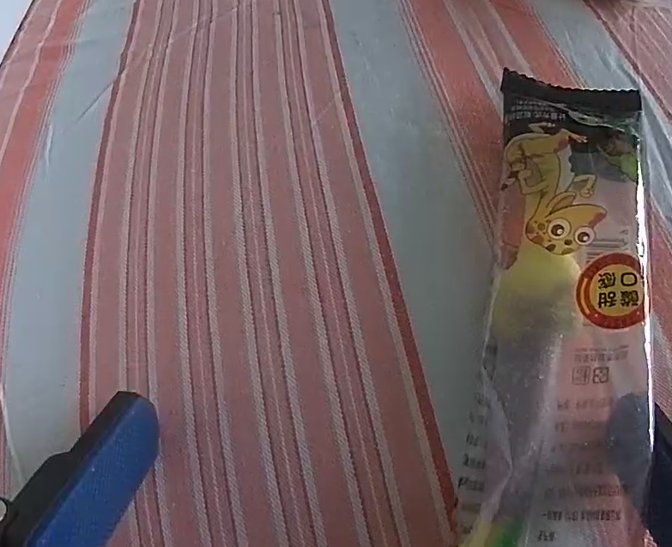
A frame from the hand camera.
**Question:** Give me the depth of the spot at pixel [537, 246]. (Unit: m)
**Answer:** 0.113

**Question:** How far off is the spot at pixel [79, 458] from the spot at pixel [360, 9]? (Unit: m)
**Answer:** 0.175

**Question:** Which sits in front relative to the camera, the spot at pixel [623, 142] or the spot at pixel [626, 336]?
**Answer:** spot at pixel [626, 336]

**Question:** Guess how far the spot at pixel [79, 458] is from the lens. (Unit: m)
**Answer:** 0.083

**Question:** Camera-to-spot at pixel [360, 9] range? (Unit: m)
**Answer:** 0.182

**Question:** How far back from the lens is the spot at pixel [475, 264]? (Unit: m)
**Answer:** 0.128

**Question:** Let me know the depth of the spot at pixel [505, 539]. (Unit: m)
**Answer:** 0.080

